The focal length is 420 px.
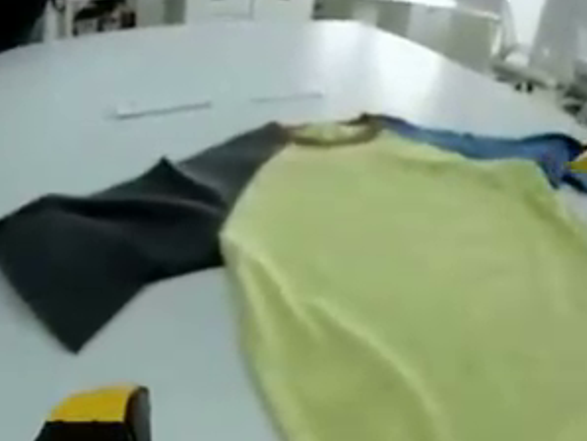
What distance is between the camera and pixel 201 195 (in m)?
0.330

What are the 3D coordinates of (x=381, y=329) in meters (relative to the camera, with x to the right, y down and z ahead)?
(0.049, 0.063, 0.232)

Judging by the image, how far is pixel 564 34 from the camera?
3.769m

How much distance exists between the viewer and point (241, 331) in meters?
0.231

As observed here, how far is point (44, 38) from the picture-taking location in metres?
1.767

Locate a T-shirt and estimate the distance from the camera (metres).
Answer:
[426, 343], 0.224 metres

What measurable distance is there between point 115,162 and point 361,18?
3284 mm

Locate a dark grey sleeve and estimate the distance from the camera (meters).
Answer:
[101, 235], 0.272 meters

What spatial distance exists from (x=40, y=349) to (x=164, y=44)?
72.3 centimetres

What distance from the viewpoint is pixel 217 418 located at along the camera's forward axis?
186mm

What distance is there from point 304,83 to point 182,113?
0.681 feet

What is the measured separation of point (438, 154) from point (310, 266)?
22.8 cm

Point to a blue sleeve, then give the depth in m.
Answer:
(495,142), 0.485 m

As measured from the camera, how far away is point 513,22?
3.032m

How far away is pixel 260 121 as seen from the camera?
0.478m

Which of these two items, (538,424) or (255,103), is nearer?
(538,424)

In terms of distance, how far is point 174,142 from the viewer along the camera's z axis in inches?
16.45

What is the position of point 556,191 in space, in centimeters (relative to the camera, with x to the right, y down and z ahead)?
(28.6, -3.2, 39.4)

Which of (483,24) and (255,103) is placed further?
(483,24)

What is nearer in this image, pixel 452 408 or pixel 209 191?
pixel 452 408
